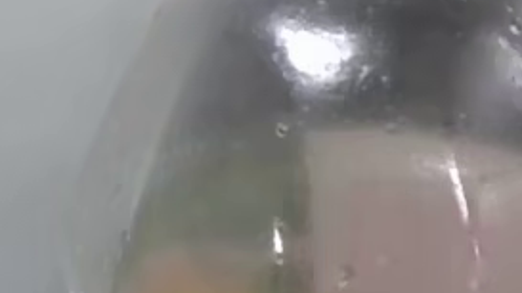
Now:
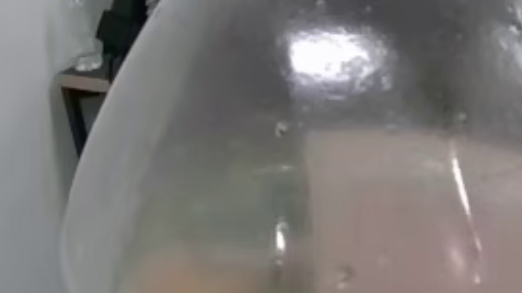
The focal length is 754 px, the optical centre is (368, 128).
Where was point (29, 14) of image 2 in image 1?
[147, 9]
